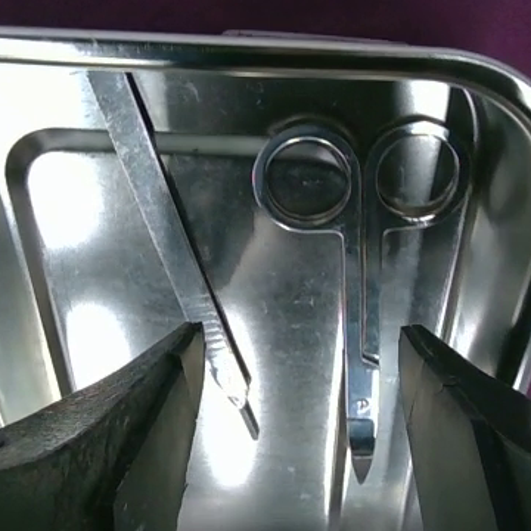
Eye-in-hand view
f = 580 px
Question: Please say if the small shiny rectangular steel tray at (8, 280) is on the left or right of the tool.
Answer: I'm going with left.

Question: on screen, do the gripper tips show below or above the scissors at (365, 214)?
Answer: The gripper tips appear below the scissors at (365, 214) in the picture.

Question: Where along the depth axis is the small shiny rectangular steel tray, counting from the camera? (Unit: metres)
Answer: 0.163 m, roughly.

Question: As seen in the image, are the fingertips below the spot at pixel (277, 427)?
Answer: No.

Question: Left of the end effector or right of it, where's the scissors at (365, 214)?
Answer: Right!

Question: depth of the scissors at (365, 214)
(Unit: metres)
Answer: Estimated at 0.151 m.

